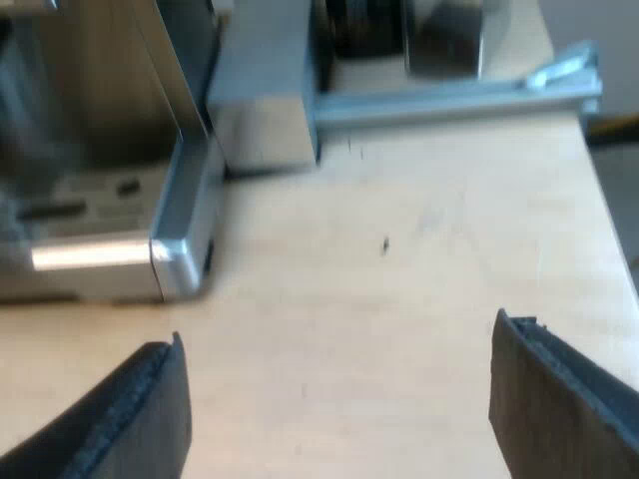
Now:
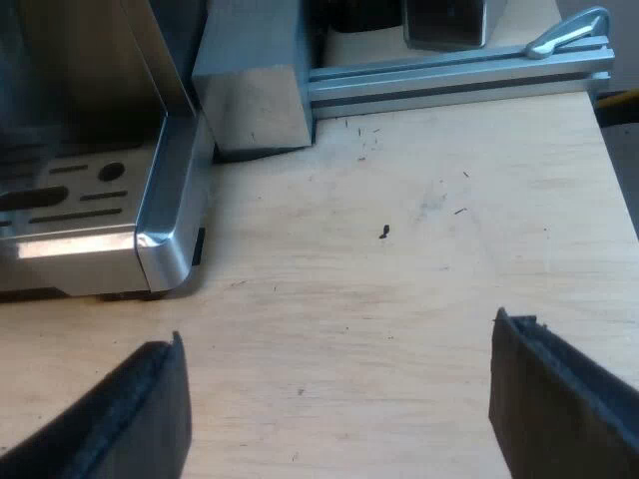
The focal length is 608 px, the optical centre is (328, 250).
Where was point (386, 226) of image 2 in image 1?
[386, 241]
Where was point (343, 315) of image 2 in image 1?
[345, 323]
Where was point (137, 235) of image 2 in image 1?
[152, 244]
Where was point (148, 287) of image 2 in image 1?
[160, 294]
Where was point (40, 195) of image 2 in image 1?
[61, 205]
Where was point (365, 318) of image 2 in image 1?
[366, 326]
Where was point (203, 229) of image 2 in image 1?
[212, 241]
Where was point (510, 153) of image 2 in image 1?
[504, 176]
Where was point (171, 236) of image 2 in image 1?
[183, 246]
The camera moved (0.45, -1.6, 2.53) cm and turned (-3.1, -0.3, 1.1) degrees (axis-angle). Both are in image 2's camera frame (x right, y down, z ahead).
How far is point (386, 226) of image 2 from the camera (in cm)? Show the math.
Match in image 1: (386, 241)
Lens distortion: small
Without the rotation = (386, 241) rotated by (3.1, 0.3, -1.1) degrees = (389, 207)
Shift in y = 207 - 226 = -19 px
Pixels from centre = 207 - 250 = -43 px
Depth = (focal length * move down - pixels from centre * move ahead) / shift = (608 * (-1.6) - (-43) * 2.53) / (-19) = (-972.8 - (-108.79)) / (-19) = -864.01 / (-19) = 45.5 cm
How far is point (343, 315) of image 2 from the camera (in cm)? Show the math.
Match in image 1: (345, 323)
Lens distortion: small
Without the rotation = (345, 323) rotated by (3.1, 0.3, -1.1) degrees = (349, 289)
Shift in y = 289 - 315 = -26 px
Pixels from centre = 289 - 250 = 39 px
Depth = (focal length * move down - pixels from centre * move ahead) / shift = (608 * (-1.6) - 39 * 2.53) / (-26) = (-972.8 - 98.67) / (-26) = -1071.47 / (-26) = 41.2 cm
